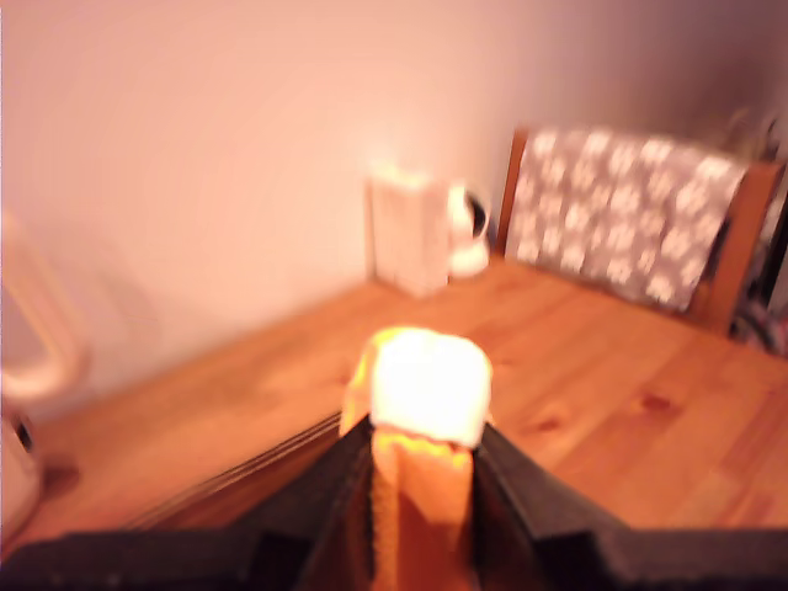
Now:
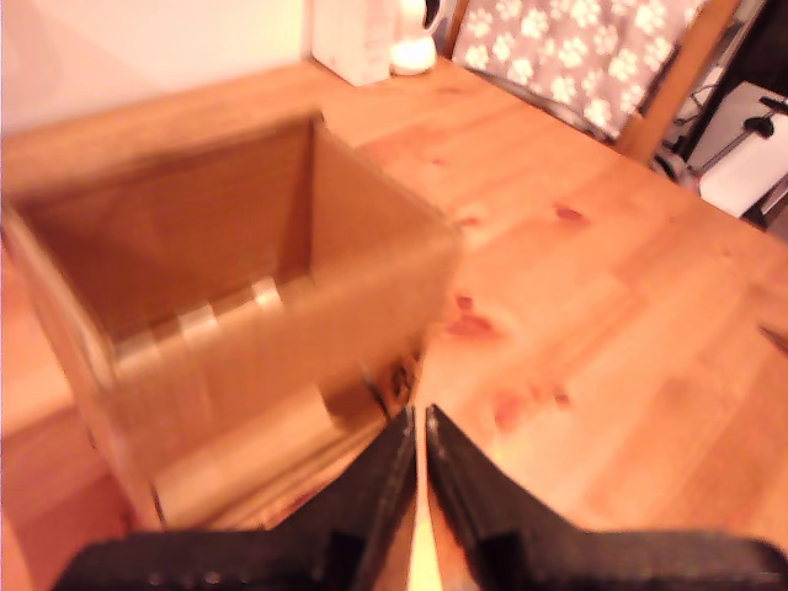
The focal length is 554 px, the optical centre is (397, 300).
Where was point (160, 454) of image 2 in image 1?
out of view
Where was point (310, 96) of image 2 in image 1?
[378, 314]
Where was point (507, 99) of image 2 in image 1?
[565, 286]
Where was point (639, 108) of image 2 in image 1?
[703, 280]
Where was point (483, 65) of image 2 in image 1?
[535, 258]
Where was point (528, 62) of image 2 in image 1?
[579, 250]
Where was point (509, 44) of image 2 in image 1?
[556, 237]
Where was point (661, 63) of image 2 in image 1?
[714, 236]
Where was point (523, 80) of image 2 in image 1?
[577, 267]
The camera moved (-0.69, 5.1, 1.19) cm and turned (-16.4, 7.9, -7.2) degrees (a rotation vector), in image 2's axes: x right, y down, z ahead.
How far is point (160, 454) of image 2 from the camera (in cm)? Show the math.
Same point in image 1: out of view, so can't triangulate
Depth: about 20.3 cm
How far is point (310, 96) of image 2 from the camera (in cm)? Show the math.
Same point in image 1: (378, 314)
Lens distortion: small
Corrected for the turn = (378, 314) rotated by (16.4, -7.9, 7.2) degrees = (307, 144)
Shift in y = 144 - 96 = 48 px
Pixels from centre = 144 - 300 = -156 px
Depth = (focal length * move down - pixels from centre * move ahead) / shift = (554 * 5.1 - (-156) * 1.19) / 48 = (2825.4 - (-185.64)) / 48 = 3011.04 / 48 = 62.7 cm
